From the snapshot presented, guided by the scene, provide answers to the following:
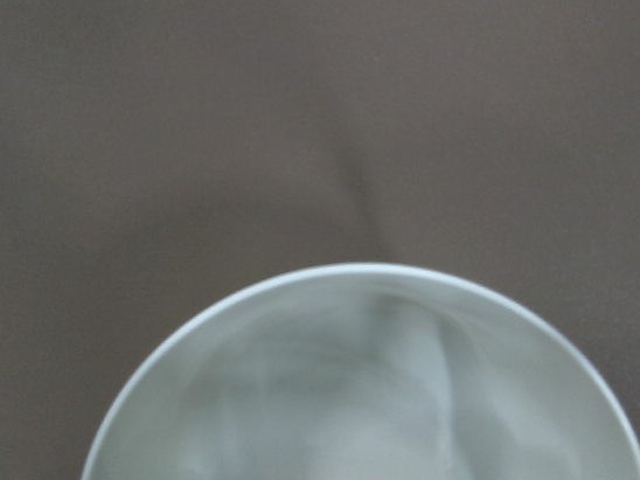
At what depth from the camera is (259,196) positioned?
15.2cm

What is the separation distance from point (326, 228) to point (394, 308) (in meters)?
0.029

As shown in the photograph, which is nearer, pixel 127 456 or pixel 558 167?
pixel 127 456

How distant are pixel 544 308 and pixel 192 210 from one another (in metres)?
0.103

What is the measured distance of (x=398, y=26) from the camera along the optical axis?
0.492 feet

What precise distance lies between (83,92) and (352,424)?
119mm

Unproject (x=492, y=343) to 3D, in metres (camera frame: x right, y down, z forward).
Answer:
(0.044, 0.027, 0.141)

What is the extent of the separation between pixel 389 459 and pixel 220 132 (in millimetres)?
104

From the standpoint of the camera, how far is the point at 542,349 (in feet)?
0.429

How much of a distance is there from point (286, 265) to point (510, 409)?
0.071m

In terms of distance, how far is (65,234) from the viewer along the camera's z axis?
15.2 cm

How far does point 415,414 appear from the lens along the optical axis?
6.04 inches

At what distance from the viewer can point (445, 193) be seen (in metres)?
0.153

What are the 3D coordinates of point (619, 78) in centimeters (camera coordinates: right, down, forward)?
(8.3, -4.5, 15.2)

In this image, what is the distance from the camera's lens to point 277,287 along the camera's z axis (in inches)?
5.55

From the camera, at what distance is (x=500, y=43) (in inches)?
5.93

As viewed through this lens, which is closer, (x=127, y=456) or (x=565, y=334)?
(x=127, y=456)

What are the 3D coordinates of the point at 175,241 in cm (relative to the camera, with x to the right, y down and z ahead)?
(-4.1, 0.0, 15.3)

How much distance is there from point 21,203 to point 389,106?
10.7 cm

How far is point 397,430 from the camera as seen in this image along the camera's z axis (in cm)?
15.4
